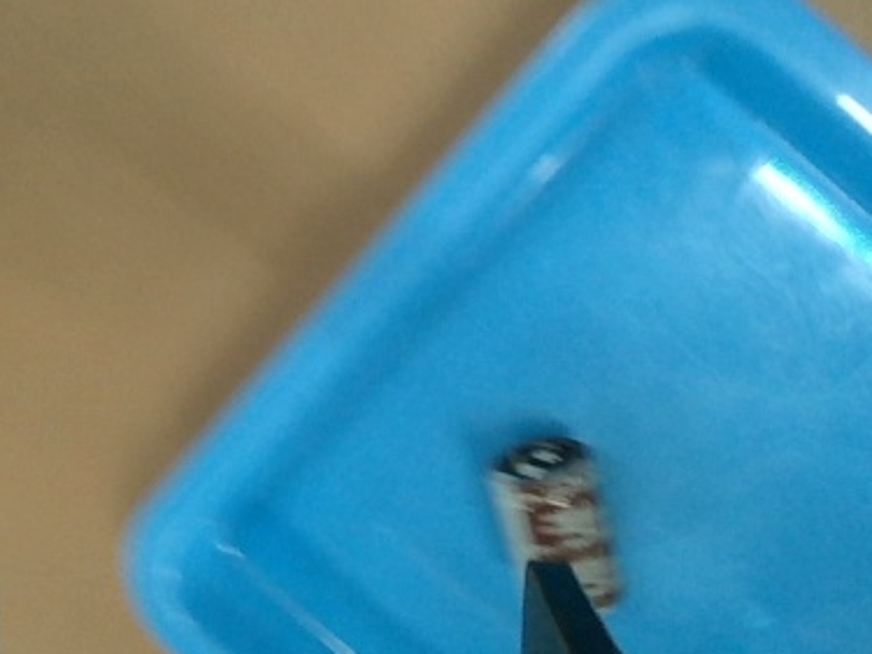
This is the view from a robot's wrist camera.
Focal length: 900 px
**Question:** The tray @ (863,399): still ahead of the fingertips after they advance 150 millimeters in the direction they face? (Y/N)
**Answer:** N.

**Question:** I need to center on the tray @ (863,399). Shift left or right? Tell me briefly.
**Answer:** My answer: right.

**Question:** What left-right shift would put the TCP in line with the capacitor @ (556,515)? Tell me briefly.
**Answer:** Close to 78 millimeters to the right.

